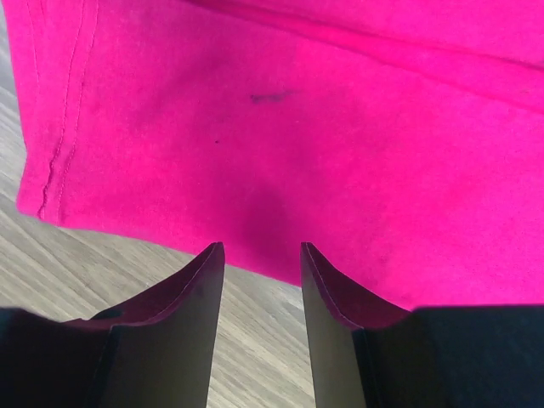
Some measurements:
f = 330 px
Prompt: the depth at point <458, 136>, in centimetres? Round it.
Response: 15 cm

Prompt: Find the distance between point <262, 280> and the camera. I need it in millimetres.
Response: 193 mm

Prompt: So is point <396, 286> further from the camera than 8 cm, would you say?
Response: Yes

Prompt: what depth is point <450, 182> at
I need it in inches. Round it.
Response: 6 in

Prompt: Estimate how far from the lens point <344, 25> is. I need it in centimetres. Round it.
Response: 15 cm

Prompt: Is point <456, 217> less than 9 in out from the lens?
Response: Yes

